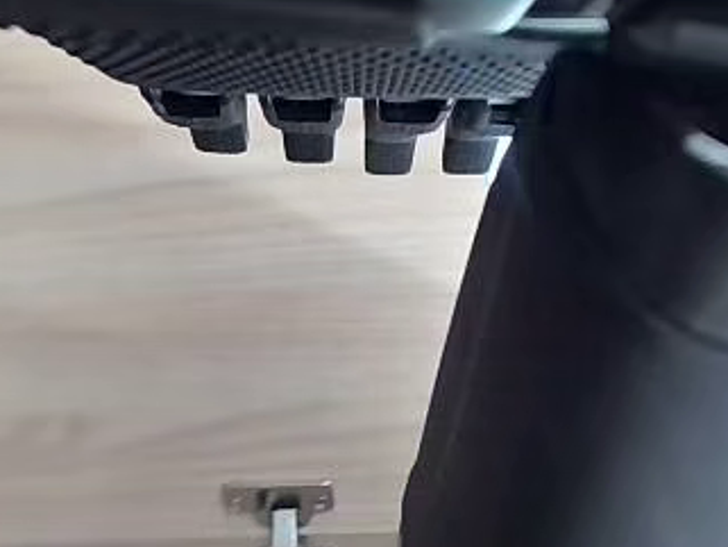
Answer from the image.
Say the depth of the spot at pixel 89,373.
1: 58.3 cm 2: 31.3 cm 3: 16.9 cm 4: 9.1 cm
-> 2
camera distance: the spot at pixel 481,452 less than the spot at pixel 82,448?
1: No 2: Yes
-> 2
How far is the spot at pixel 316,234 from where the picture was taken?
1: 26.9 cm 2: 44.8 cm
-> 1
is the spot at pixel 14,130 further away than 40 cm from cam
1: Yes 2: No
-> 2
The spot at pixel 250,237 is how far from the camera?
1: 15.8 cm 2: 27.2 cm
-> 2
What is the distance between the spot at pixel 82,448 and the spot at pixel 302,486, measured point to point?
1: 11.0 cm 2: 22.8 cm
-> 1
